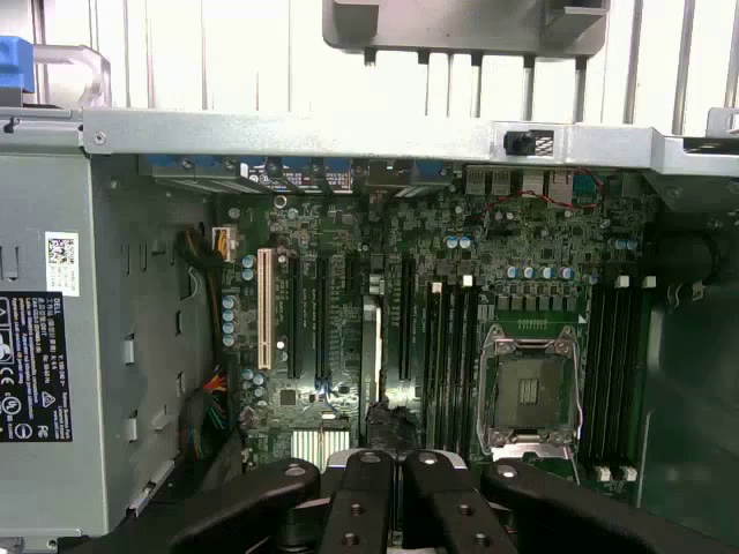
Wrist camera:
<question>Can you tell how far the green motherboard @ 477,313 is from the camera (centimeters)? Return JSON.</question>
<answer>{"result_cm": 22.0}</answer>
